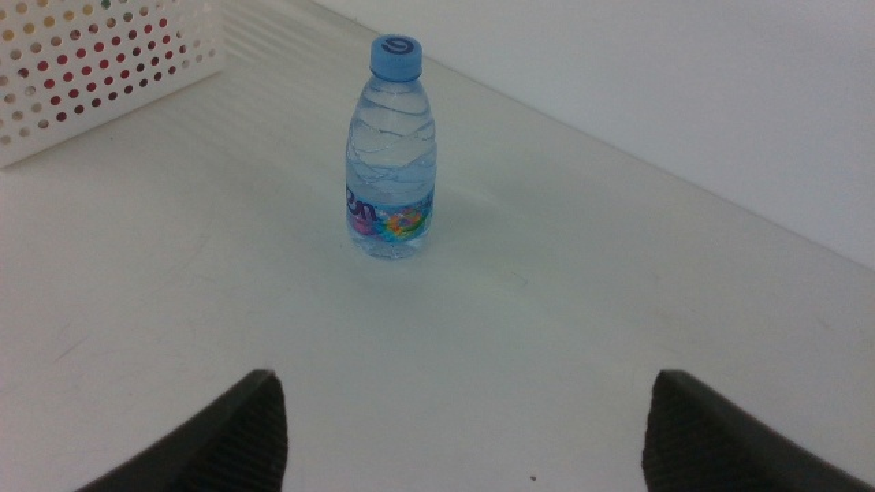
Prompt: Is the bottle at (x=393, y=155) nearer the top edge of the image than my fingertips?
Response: yes

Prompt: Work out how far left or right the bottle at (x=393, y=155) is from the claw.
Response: left 3.7 centimeters

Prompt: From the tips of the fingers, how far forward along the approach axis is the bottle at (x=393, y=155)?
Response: 30.3 centimeters

